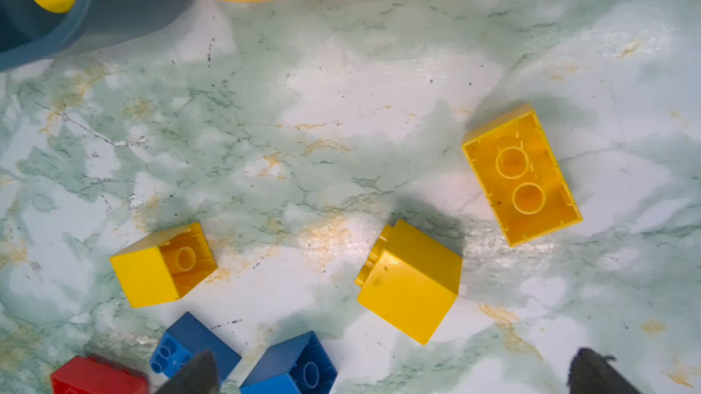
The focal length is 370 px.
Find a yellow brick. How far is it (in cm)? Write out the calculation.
Pixel: (509, 154)
Edges: (494, 120), (545, 233)
Apparent size = sqrt((545 - 494)^2 + (233 - 120)^2) = 124 px
Actual size ≈ 5.0 cm
Distance from the camera = focal length * actual size / apparent size = 370 * 5.0 / 124 = 14.9 cm
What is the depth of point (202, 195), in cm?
22.6
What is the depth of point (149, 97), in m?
0.218
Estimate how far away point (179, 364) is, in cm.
23.6
